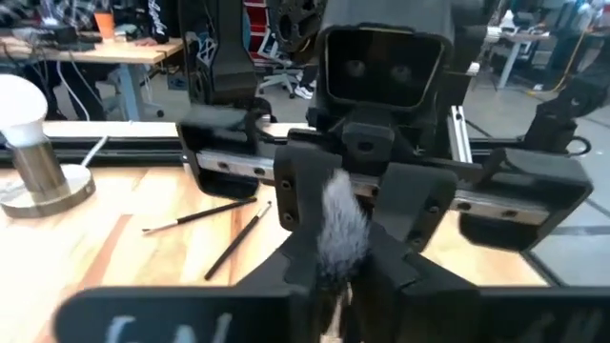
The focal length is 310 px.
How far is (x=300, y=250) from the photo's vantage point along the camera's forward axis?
75 millimetres

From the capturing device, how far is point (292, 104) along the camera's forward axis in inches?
123.55

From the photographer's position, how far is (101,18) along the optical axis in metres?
1.699

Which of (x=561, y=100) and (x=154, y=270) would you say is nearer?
(x=154, y=270)

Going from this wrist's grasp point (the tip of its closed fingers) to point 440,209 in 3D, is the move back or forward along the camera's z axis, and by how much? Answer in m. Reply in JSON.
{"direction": "forward", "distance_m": 0.019}

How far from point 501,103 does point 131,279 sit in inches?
154.98

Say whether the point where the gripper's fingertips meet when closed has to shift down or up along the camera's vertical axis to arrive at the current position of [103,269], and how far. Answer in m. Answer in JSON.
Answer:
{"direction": "down", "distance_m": 0.075}

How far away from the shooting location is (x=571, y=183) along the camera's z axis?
0.119m

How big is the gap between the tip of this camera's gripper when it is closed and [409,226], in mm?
38

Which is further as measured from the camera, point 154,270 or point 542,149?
point 542,149

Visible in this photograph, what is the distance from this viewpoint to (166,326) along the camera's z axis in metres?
0.035

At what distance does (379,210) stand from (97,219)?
0.367m

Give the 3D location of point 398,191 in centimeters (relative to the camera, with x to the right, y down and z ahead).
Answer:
(3.7, 0.7, 12.6)

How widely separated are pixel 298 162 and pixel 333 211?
0.039 meters

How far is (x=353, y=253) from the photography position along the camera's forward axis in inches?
3.36

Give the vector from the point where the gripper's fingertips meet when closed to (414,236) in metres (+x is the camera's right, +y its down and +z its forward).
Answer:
(0.037, 0.008, 0.026)

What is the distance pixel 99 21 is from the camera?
1705 millimetres

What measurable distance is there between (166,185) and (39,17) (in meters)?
2.184

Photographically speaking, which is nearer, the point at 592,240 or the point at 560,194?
the point at 560,194

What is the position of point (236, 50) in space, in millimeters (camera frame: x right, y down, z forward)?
(-97, -171, 422)

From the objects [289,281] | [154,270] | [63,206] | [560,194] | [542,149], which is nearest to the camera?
[289,281]

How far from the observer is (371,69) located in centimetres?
13.0

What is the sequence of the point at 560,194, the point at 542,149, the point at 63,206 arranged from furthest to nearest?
the point at 542,149 > the point at 63,206 > the point at 560,194

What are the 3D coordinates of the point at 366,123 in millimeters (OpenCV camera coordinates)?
(24, -21, 128)

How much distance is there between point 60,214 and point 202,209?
0.165 metres

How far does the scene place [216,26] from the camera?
1.282 feet

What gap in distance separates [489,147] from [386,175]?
552 millimetres
